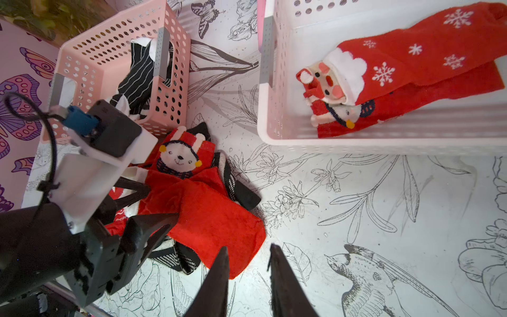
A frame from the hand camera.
the Santa sock located at (421, 55) observed depth - 19.3 centimeters
the Santa sock located at (421, 55) vertical displacement from gripper boresight, wrist camera - up by 9.2 centimeters
the white basket located at (303, 44) along-axis offset from the jaw tips - 25.3 centimeters
horizontal and vertical TCP correction for the white basket located at (303, 44) - right by 8.2 centimeters and up by 10.8 centimeters
the Santa sock located at (421, 55) L/R of the fingertips - right
